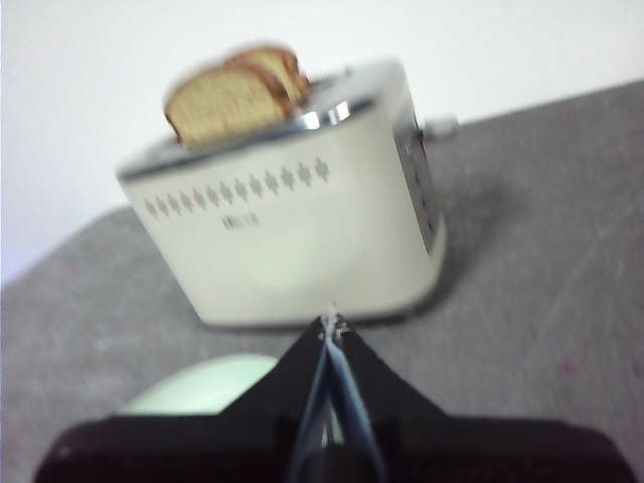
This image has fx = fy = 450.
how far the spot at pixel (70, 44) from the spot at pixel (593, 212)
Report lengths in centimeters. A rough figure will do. 89 cm
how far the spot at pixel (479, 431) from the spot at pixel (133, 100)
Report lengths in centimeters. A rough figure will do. 95 cm
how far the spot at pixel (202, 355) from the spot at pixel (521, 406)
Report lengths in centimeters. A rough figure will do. 29 cm
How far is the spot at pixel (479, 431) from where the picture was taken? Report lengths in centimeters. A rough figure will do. 6 cm
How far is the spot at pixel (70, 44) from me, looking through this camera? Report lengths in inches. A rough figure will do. 33 in
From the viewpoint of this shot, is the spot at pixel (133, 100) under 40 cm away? no
